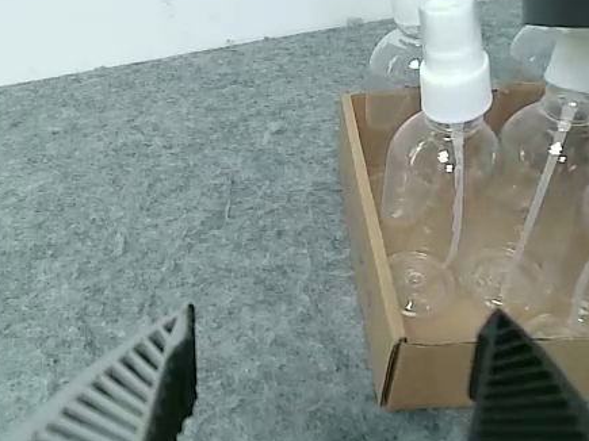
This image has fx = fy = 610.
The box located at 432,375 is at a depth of 27 centimetres.
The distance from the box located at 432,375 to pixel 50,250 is 24 centimetres.
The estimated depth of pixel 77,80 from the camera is 51 centimetres.
